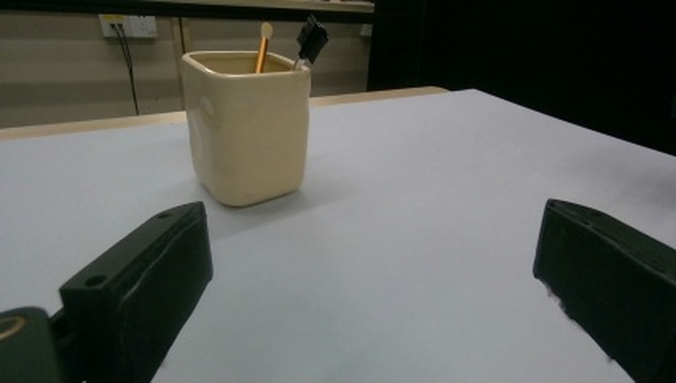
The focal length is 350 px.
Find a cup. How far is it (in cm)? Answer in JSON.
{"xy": [247, 126], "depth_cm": 25.1}
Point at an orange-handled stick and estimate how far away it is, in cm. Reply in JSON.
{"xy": [263, 45], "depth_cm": 30.5}
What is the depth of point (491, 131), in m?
0.521
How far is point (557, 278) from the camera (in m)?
0.081
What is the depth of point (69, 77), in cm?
116.8
